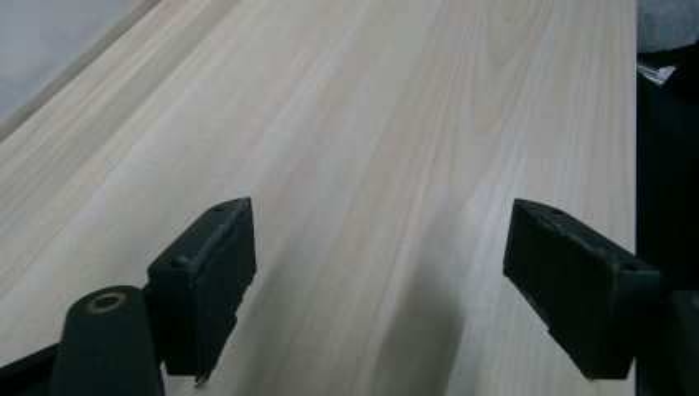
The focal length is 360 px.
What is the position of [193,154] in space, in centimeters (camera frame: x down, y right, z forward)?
(-1.6, -5.8, 13.3)

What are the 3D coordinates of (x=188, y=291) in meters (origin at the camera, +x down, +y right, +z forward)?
(0.016, -0.028, 0.063)

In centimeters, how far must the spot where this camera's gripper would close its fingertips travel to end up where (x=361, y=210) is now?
1.8

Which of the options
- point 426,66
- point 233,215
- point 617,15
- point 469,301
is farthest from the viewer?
point 617,15

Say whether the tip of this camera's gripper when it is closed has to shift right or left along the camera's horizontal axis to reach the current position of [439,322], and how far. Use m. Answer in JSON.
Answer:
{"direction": "right", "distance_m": 0.020}

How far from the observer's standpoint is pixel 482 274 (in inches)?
4.91

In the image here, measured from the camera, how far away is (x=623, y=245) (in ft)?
0.443

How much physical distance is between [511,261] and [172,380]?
0.295ft

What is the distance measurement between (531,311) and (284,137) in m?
0.109

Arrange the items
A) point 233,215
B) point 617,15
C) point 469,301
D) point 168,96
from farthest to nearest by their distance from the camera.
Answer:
point 617,15
point 168,96
point 469,301
point 233,215

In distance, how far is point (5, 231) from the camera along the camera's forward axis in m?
0.113

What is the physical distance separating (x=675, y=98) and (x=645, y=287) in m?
0.315

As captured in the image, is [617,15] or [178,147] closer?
[178,147]

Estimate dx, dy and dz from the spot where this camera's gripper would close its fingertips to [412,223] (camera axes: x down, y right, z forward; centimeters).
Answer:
(0.2, 1.3, 1.7)

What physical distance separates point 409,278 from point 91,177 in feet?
0.380

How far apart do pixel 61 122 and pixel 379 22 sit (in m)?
0.142

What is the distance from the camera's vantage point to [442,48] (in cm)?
17.3

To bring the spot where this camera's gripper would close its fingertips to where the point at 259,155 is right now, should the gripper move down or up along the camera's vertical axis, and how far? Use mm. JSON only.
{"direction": "up", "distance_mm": 23}

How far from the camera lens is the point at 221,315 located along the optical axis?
7.4 centimetres

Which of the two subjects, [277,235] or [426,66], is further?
[426,66]

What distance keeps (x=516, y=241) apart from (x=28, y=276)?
0.467ft

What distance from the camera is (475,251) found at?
0.421ft

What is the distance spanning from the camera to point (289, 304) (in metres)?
0.113

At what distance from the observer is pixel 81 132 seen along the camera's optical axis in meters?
0.131

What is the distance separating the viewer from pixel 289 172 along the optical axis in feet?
0.439

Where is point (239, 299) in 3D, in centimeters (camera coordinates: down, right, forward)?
(2.4, -2.6, 8.4)
